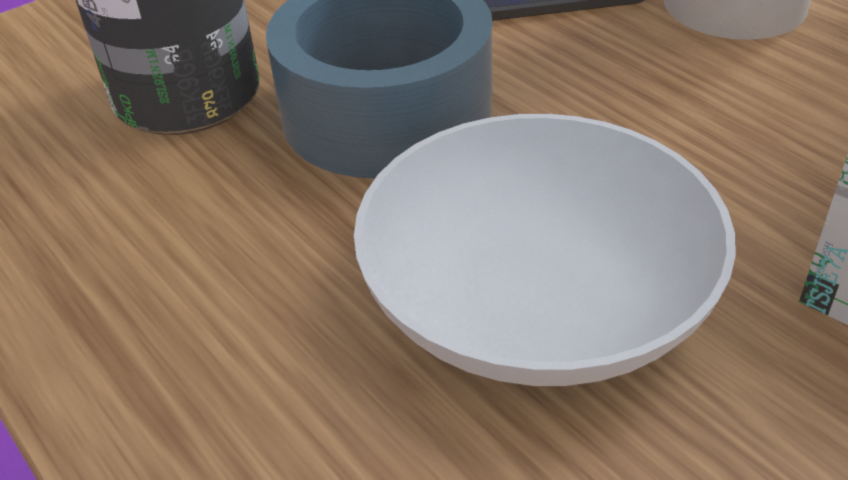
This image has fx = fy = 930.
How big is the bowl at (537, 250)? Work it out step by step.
Actual size ~ 13.0 cm
Endpoints: (356, 250), (734, 250)
Size in the image = 734 - 356 = 378 px
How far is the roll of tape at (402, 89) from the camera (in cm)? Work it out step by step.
Actual size ~ 9.6 cm
Endpoints: (275, 89), (491, 89)
Size in the image = 491 - 275 = 216 px
Depth = focal length * actual size / size in the image = 930 * 9.6 / 216 = 41.3 cm
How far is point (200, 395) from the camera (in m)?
0.328
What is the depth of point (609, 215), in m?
0.374
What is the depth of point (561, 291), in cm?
35.1
